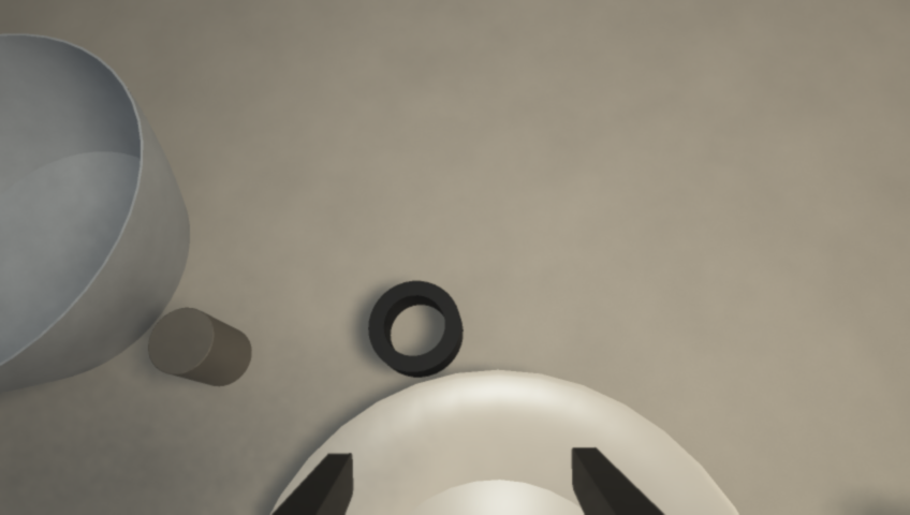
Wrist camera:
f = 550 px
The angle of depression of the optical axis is 69 degrees.
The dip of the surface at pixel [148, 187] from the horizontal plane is 81 degrees.
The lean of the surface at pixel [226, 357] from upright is 0 degrees.
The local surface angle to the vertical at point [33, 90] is 16 degrees.
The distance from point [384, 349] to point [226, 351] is 79 mm.
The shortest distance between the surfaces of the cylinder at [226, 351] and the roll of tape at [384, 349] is 70 mm.
